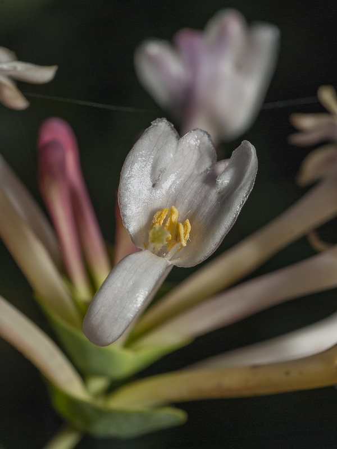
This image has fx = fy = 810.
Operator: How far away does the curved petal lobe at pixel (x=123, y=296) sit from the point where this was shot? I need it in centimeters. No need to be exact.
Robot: 6 cm
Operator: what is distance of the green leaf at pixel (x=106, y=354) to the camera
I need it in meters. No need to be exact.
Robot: 0.08 m
